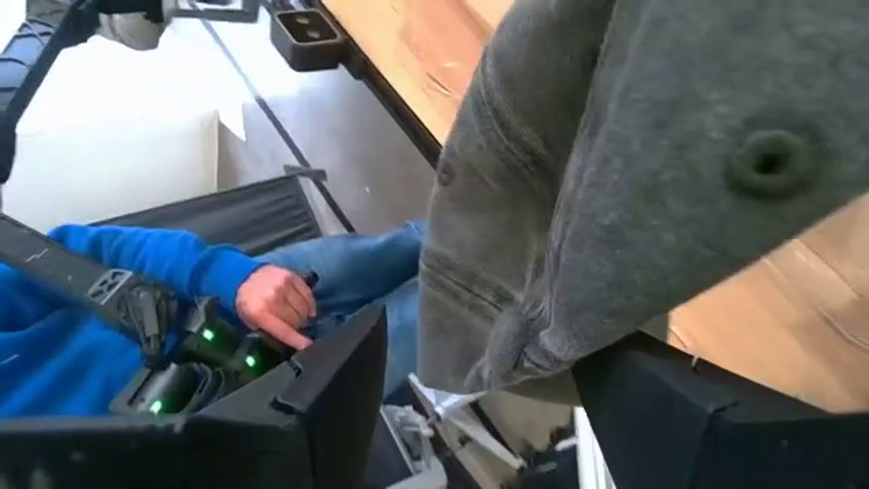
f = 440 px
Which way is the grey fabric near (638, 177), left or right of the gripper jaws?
Right.

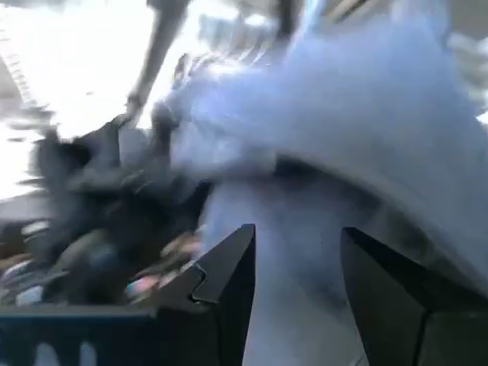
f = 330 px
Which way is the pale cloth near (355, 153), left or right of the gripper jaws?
Right.

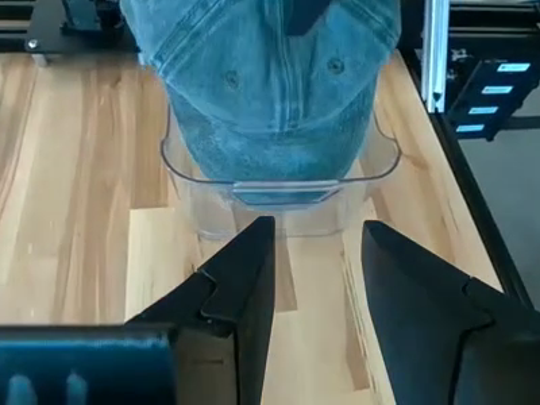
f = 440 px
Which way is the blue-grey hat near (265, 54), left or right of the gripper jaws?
Left.

